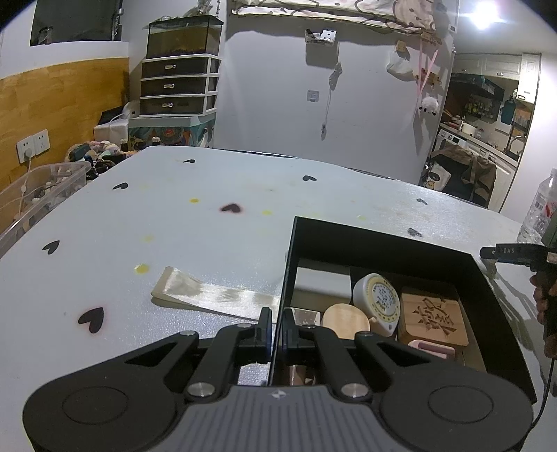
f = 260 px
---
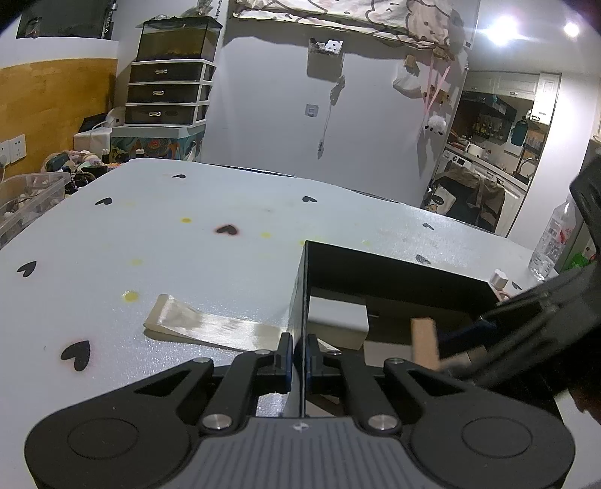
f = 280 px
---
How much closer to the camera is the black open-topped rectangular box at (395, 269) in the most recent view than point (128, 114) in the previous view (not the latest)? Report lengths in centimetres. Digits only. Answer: 75.0
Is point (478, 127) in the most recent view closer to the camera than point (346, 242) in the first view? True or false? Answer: false
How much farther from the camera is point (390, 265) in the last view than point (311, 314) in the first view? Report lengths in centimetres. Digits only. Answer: 3.6
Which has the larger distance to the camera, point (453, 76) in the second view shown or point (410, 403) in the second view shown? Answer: point (453, 76) in the second view shown
